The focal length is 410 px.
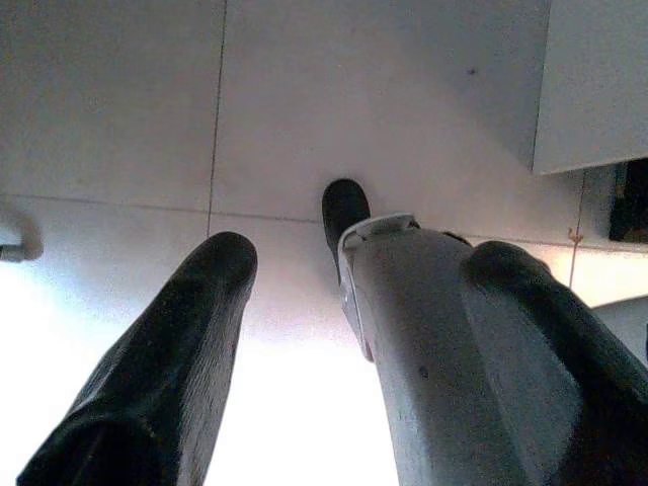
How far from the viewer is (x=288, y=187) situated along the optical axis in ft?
1.967

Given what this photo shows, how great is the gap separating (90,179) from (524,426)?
638 millimetres

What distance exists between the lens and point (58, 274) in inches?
23.40

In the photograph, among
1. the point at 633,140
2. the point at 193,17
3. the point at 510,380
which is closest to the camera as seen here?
the point at 510,380

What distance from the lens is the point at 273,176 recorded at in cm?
59.7

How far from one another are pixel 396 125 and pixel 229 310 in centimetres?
56.6

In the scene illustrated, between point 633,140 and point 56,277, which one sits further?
point 56,277

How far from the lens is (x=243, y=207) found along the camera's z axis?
0.598m

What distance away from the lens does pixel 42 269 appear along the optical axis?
0.592m

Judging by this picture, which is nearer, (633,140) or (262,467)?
(633,140)

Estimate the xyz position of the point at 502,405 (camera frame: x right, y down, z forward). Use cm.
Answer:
(3.6, 3.4, 8.4)

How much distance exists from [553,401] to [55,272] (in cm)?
68.0

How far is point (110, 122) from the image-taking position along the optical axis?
0.573 m

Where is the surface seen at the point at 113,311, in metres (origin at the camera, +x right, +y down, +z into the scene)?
(-0.312, 0.102, 0.604)

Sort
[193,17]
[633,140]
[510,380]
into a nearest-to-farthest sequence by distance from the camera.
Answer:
1. [510,380]
2. [633,140]
3. [193,17]

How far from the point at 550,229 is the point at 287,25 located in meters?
0.495

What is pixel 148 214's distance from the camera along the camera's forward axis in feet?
1.939

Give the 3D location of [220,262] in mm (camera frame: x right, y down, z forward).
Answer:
(-22, 4, 87)

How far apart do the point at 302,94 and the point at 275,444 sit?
0.525 metres

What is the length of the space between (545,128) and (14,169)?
2.504 feet

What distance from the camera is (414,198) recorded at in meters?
0.613

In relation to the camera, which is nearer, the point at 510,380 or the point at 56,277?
the point at 510,380

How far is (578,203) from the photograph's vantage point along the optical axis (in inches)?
25.09
